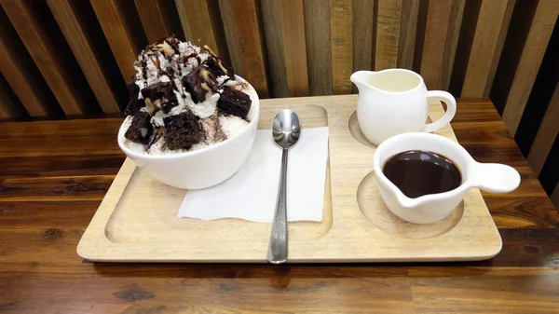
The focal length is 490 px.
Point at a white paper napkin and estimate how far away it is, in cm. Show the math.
Pixel: (265, 183)
Edges: (179, 216), (326, 160)
Span in pixels = sqrt((326 - 179)^2 + (216 - 160)^2) = 157 px
True span: about 16.3 cm
Depth = focal length * true span / span in pixels = 490 * 16.3 / 157 = 50.9 cm
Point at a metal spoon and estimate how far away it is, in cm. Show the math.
Pixel: (283, 141)
Edges: (276, 262), (287, 109)
Span in pixels = sqrt((287 - 276)^2 + (262 - 109)^2) = 153 px
True span: about 17.5 cm
Depth = focal length * true span / span in pixels = 490 * 17.5 / 153 = 56.0 cm
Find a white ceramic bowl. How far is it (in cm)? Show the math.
Pixel: (201, 158)
Edges: (149, 173), (253, 140)
Span in pixels = sqrt((253 - 149)^2 + (173 - 140)^2) = 109 px
True span: about 10.8 cm
Depth = focal length * true span / span in pixels = 490 * 10.8 / 109 = 48.6 cm
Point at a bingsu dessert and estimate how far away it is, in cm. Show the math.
Pixel: (184, 100)
Edges: (126, 108), (252, 90)
Span in pixels = sqrt((252 - 126)^2 + (108 - 90)^2) = 127 px
True span: about 12.8 cm
Depth = focal length * true span / span in pixels = 490 * 12.8 / 127 = 49.4 cm
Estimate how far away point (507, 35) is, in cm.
62.3
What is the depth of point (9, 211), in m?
0.552
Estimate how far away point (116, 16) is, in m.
0.573
